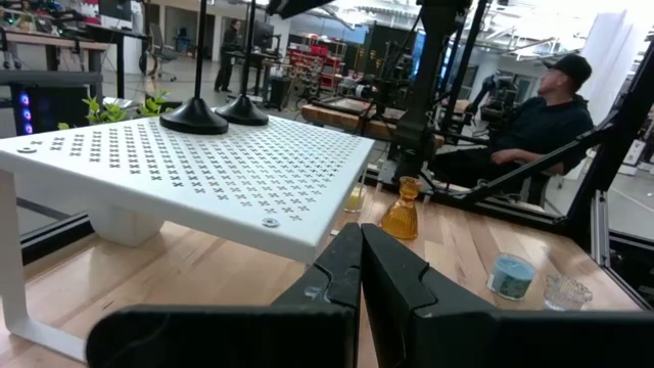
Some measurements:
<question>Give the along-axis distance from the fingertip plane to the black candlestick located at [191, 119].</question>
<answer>About 234 millimeters.</answer>
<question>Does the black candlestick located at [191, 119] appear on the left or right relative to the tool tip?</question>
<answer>Left.</answer>
